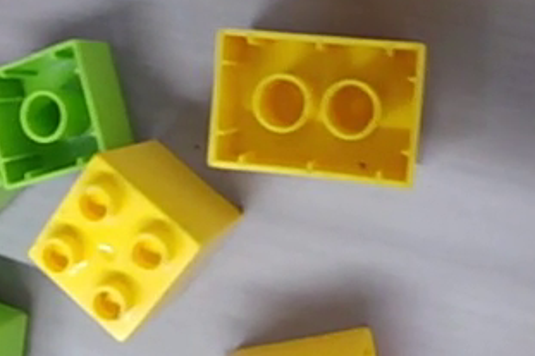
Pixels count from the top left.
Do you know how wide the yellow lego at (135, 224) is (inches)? about 1.2 inches
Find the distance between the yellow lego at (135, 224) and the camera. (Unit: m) about 0.160 meters
